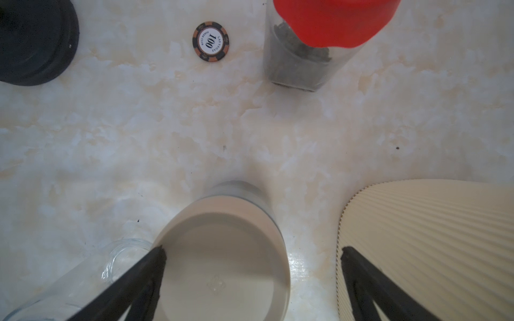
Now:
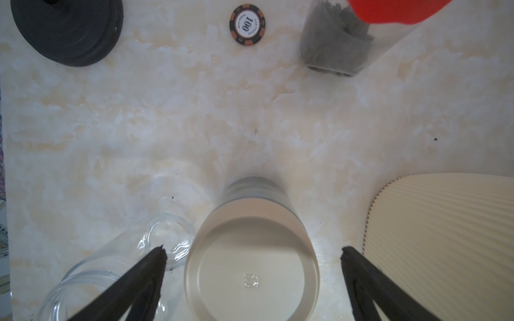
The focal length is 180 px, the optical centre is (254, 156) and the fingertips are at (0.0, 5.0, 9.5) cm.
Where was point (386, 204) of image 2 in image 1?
[356, 214]
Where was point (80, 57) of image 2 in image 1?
[30, 76]
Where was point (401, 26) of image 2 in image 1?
[343, 49]
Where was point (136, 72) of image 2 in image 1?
[94, 90]
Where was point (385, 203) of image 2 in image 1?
[355, 213]
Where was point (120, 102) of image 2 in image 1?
[78, 123]
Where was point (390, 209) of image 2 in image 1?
[357, 219]
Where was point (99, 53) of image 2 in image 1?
[52, 71]
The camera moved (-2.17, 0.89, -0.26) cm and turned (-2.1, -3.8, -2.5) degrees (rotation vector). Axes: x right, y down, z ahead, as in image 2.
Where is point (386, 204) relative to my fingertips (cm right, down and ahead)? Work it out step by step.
Same point in image 1: (356, 214)
Lens distortion: small
Corrected for the turn = (356, 214) rotated by (2.1, 3.8, 2.5) degrees = (368, 214)
Parallax in x = 368 - 386 = -18 px
Pixels from centre = 368 - 254 = 114 px
Depth = (focal length * move right - pixels from centre * move ahead) / parallax = (180 * (-2.17) - 114 * (-0.26)) / (-18) = (-390.6 - (-29.64)) / (-18) = -360.96 / (-18) = 20.1 cm
Right of the camera ≈ 14.8 cm
Down from the camera ≈ 5.0 cm
From the fingertips = (right, down, depth) - fingertips = (14.8, 5.0, 20.1) - (0.0, 5.0, 9.5) = (14.8, 0.0, 10.6) cm
Between the fingers? no
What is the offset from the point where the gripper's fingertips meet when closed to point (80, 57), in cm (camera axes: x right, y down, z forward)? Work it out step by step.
Same point in image 1: (30, 76)
Lens distortion: small
Corrected for the turn = (30, 76) rotated by (2.1, 3.8, 2.5) degrees = (58, 65)
Parallax in x = 58 - 80 = -22 px
Pixels from centre = 58 - 254 = -196 px
Depth = (focal length * move right - pixels from centre * move ahead) / parallax = (180 * (-2.17) - (-196) * (-0.26)) / (-22) = (-390.6 - 50.96) / (-22) = -441.56 / (-22) = 20.1 cm
Right of the camera ≈ -19.5 cm
Down from the camera ≈ -10.4 cm
From the fingertips = (right, down, depth) - fingertips = (-19.5, -10.4, 20.1) - (0.0, 5.0, 9.5) = (-19.5, -15.4, 10.6) cm
Between the fingers? no
